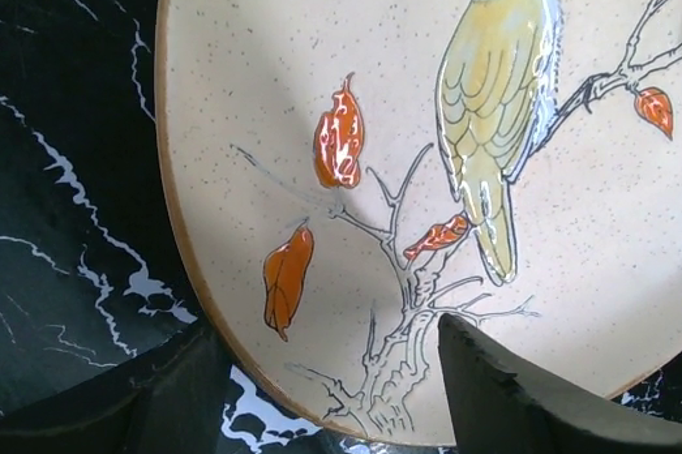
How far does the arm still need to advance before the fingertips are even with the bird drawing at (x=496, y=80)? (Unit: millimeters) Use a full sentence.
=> The approach depth from the fingertips to the bird drawing at (x=496, y=80) is about 46 millimeters.
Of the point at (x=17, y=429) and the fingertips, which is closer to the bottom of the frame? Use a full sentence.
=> The point at (x=17, y=429) is closer to the bottom edge than the fingertips.
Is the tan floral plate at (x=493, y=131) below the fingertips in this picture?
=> No.
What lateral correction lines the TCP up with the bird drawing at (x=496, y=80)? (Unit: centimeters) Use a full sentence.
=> The lateral shift required before the jaws line up with the bird drawing at (x=496, y=80) is 4.3 centimeters to the right.
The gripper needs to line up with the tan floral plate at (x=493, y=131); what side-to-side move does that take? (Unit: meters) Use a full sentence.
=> Lining my fingers up with the tan floral plate at (x=493, y=131) takes a sideways move of 0.045 meters to the right.
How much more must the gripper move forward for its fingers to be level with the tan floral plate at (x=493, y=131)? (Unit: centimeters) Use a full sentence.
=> The approach-axis offset between the TCP and the tan floral plate at (x=493, y=131) is 4.1 centimeters.
